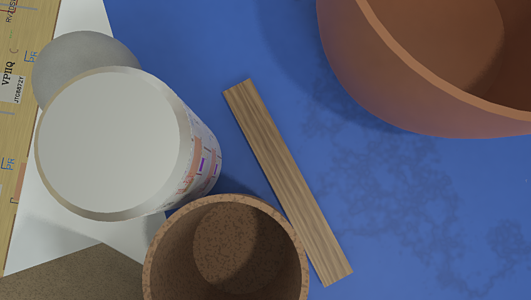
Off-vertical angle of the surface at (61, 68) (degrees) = 83°
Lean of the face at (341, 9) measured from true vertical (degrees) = 0°
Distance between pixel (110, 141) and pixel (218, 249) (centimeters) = 13.3 centimetres
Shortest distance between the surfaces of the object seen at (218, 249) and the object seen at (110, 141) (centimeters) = 0.5 centimetres
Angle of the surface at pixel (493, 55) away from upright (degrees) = 90°
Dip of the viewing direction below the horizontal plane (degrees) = 85°
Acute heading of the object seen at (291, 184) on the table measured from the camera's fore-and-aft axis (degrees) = 29°
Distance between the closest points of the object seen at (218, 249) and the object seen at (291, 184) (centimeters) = 0.4 centimetres
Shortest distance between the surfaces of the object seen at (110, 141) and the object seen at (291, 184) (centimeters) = 1.9 centimetres
